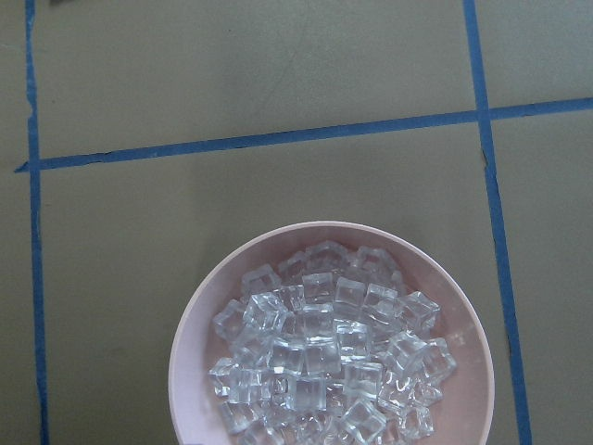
[request] Not the length, the width: how wide is the ice near (227,322) (mm)? Just the number.
[reply] 20
[request] What is the maximum extent of the ice near (227,322) (mm)? Just the number.
[reply] 29
[request] Could you estimate how far the ice near (227,322) is from the camera (mm)? Just the number.
[reply] 322
